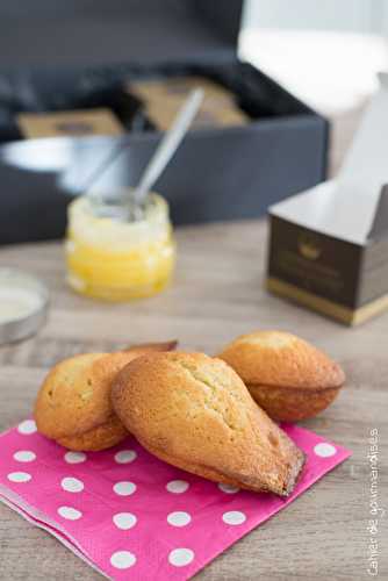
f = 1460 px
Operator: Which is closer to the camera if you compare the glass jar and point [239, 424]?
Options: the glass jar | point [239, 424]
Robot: point [239, 424]
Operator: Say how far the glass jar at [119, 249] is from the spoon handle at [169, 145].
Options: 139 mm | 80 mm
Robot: 80 mm
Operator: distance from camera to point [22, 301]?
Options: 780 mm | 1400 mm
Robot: 780 mm
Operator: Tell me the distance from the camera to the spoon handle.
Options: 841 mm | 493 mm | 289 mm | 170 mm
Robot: 841 mm
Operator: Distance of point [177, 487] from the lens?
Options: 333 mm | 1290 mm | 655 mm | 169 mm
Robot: 655 mm
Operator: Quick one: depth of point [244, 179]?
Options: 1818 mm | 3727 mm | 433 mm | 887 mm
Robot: 887 mm
